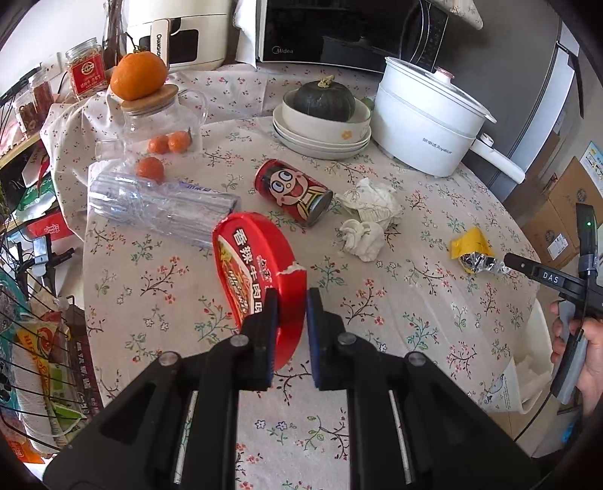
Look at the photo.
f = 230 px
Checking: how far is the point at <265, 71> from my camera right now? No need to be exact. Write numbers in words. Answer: Thirty-seven centimetres.
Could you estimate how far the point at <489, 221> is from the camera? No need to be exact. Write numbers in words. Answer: Thirty-four centimetres.
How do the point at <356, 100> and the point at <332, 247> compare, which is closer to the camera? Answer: The point at <332, 247>.
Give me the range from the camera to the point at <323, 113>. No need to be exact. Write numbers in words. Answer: Thirty-one centimetres.
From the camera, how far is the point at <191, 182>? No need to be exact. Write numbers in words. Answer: Thirty centimetres.
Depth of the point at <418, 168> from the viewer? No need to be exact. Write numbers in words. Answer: Thirty-seven centimetres.
